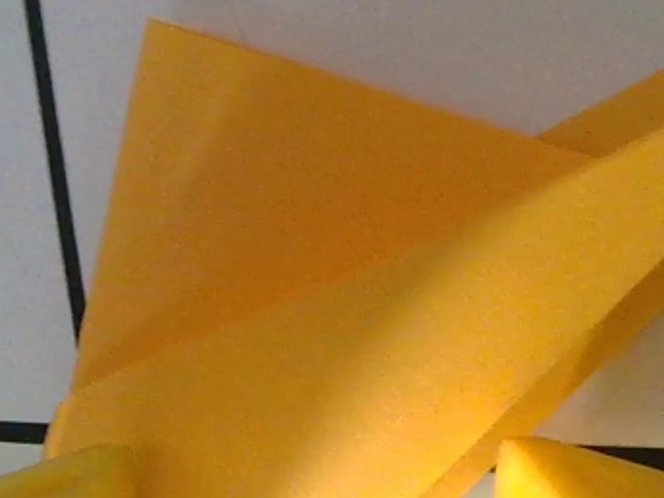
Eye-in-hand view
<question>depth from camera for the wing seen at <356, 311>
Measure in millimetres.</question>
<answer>93 mm.</answer>
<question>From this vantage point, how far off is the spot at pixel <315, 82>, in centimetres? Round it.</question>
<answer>10 cm.</answer>
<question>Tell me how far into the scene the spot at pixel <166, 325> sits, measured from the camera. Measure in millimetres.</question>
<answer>116 mm.</answer>
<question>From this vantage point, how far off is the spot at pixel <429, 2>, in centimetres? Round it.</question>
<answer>9 cm.</answer>
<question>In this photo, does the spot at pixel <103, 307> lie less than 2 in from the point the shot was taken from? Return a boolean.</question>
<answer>False</answer>
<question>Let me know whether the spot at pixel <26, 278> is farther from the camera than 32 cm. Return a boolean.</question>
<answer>False</answer>
